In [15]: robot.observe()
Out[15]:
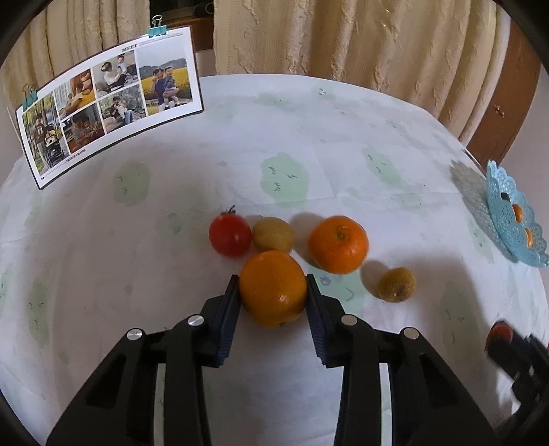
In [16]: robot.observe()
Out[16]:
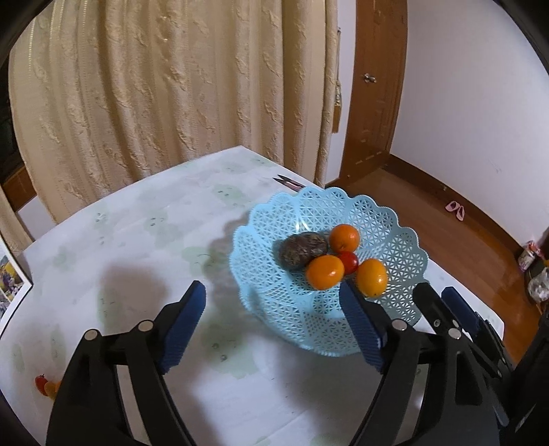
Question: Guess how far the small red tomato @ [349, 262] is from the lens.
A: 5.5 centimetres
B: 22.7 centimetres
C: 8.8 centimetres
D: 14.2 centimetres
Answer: B

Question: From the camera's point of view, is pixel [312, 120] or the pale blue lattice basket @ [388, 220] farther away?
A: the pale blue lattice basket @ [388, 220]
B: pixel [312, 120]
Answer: B

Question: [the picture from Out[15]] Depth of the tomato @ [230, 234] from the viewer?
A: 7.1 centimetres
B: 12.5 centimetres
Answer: B

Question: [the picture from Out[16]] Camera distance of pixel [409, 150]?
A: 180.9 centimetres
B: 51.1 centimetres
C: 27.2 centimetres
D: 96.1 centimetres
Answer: A

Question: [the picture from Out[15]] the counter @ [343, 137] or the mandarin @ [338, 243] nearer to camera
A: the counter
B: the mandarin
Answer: B

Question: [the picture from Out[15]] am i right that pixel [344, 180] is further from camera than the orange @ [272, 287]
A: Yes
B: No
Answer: A

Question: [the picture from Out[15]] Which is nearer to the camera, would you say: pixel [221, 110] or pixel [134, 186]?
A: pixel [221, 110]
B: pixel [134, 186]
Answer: B

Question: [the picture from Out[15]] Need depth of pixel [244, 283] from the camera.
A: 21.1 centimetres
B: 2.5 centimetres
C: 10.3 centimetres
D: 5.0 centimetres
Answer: C

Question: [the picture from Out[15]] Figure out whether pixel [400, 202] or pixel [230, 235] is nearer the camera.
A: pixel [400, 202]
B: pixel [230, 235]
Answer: B

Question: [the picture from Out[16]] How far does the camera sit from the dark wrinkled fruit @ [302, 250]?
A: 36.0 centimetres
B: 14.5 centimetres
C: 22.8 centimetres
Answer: C

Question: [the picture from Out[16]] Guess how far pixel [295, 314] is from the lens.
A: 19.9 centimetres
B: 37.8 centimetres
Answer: A

